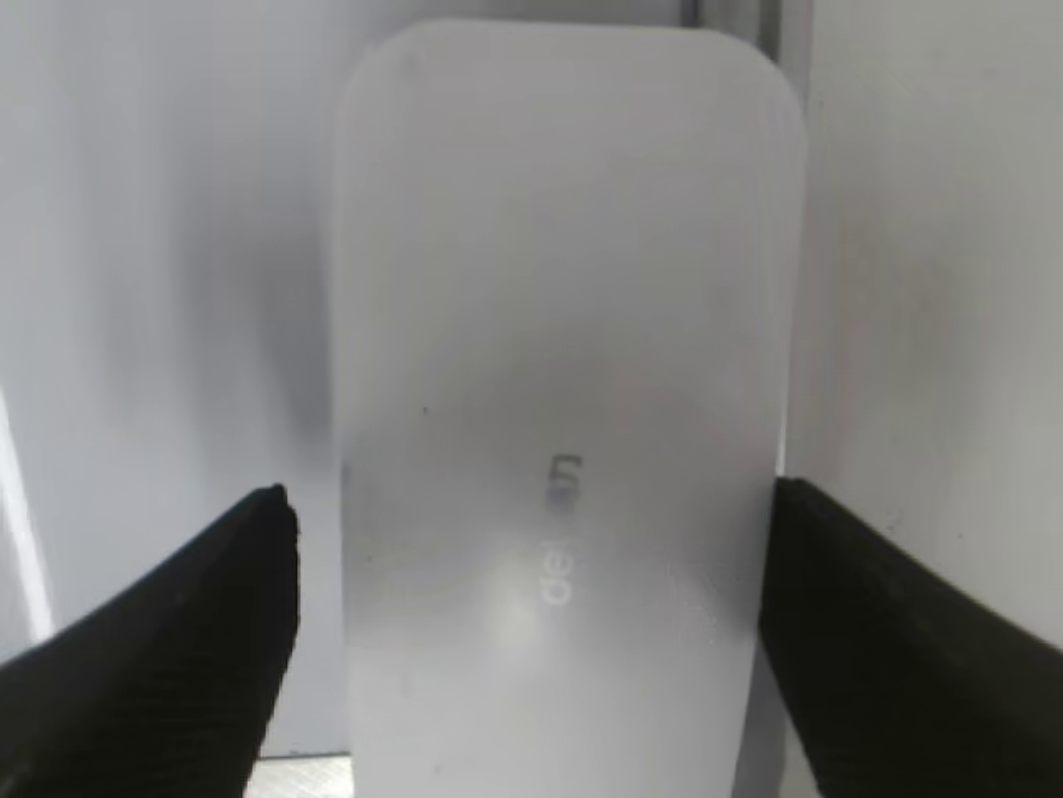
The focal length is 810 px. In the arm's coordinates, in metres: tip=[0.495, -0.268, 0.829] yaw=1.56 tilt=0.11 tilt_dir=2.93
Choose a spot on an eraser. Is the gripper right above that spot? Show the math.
Eraser: pixel (565, 418)
Where the gripper would land: (527, 539)
Gap right in the picture ≈ 0.006 m
Gap up in the picture ≈ 0.020 m
Picture right, in the arm's axes = (cos(yaw), sin(yaw)) = (cos(1.56), sin(1.56)) = (0.011, 1.000)
Picture up, in the arm's axes = (-sin(yaw), cos(yaw)) = (-1.000, 0.011)
Move = gap right * picture right + gap up * picture up = 0.006 * (0.011, 1.000) + 0.020 * (-1.000, 0.011) = (-0.020, 0.006) m
New position = tip + move = (0.495, -0.268) + (-0.020, 0.006) = (0.475, -0.262) m
Distance to move = sqrt((-0.020)^2 + 0.006^2) = 0.021 m
Lined up (within 0.02 m)? 0.021 >= 0.02, so no
